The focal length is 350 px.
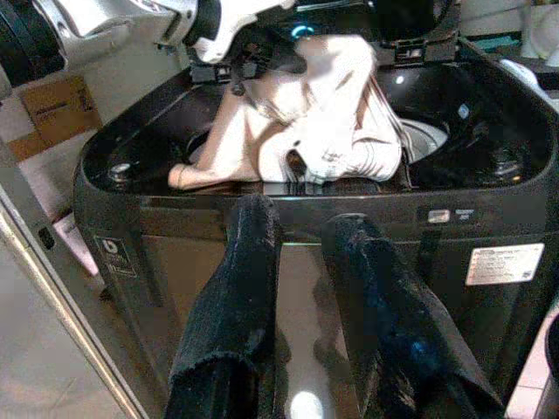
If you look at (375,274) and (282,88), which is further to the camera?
(282,88)

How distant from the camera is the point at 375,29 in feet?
1.875

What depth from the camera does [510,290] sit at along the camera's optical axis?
353 millimetres

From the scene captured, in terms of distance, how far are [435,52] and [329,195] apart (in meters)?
0.411

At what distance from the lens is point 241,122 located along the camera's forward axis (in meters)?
0.419

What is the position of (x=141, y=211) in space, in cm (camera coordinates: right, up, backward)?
(-14.6, -0.7, -37.7)

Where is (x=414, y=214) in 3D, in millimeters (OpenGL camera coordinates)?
(120, -8, -313)

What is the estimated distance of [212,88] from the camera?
2.248ft

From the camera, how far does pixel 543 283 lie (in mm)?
346

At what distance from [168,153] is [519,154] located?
46.7 centimetres

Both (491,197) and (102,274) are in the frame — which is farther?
(102,274)

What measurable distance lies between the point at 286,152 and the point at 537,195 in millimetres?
234

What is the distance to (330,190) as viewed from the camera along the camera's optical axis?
368mm

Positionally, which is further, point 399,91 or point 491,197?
point 399,91

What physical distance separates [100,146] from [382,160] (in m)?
0.344

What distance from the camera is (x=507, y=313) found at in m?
0.372

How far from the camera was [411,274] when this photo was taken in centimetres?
7.3

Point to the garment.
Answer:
[306, 114]
